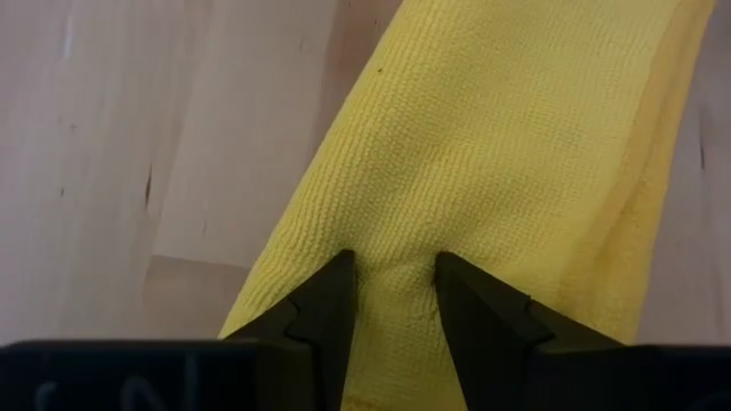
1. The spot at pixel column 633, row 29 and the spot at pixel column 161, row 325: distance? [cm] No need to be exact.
17 cm
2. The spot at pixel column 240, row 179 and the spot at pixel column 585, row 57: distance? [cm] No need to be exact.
12 cm
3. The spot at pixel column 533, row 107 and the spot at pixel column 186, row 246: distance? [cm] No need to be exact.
11 cm
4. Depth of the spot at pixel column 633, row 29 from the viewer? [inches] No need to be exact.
5 in
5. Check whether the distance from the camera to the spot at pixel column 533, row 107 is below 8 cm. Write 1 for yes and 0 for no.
0
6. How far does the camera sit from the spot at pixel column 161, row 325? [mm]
101 mm
